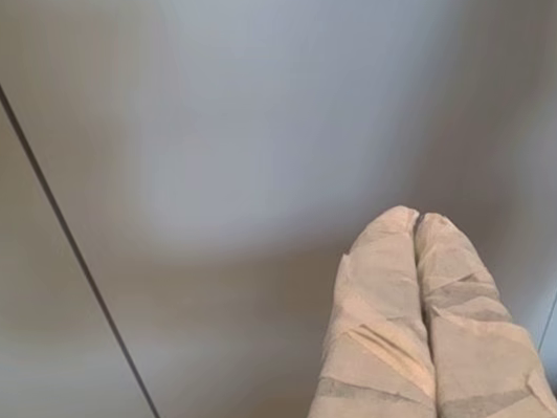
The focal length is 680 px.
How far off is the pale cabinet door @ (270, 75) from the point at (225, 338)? 29.1 cm
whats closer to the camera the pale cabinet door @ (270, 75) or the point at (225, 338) The pale cabinet door @ (270, 75)
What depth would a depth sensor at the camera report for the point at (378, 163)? 54.4 cm
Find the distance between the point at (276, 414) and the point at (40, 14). 52.7 cm
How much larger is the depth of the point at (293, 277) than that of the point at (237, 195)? 8.1 cm
